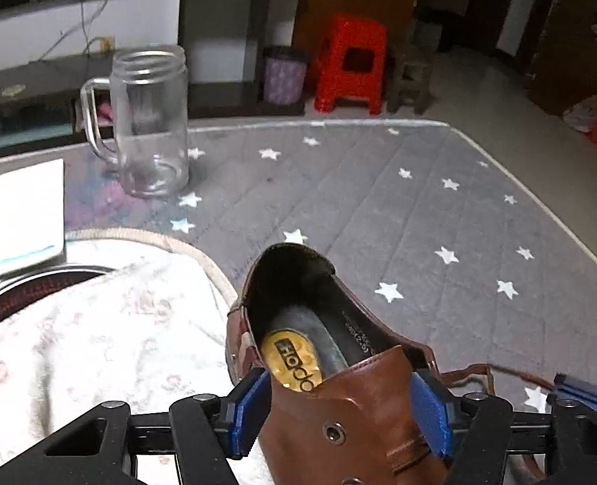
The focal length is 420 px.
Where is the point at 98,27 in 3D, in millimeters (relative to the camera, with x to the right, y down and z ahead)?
(-1077, -1149, 1828)

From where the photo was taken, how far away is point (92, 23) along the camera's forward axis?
180.2 centimetres

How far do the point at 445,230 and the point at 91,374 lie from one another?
367 millimetres

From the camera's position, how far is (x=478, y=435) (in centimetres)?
7.4

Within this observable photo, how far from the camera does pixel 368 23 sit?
198.9 centimetres

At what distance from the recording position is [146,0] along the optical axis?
181.5 cm

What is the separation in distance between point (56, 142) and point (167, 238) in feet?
5.765

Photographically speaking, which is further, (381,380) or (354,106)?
(354,106)

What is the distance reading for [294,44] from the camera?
216.4cm

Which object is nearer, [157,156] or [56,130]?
[157,156]

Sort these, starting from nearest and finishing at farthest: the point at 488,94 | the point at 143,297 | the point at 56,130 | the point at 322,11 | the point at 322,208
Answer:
the point at 143,297, the point at 322,208, the point at 56,130, the point at 322,11, the point at 488,94

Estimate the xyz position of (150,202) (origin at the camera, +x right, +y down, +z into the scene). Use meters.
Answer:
(-0.152, -0.042, 0.410)

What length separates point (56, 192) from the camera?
401mm

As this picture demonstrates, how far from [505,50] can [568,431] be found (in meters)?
5.023

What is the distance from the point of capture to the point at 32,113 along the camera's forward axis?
1.611 metres

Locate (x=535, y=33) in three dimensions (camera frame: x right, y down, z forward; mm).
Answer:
(2471, -2333, 3600)

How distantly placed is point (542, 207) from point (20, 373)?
61.9 cm

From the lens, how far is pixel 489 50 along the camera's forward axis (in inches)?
159.56

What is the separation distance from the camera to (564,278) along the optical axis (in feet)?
1.309

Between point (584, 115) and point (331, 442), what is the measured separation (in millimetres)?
3948

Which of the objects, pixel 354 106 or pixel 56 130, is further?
pixel 354 106

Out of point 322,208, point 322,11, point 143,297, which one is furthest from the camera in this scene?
point 322,11

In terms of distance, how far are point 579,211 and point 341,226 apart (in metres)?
2.135
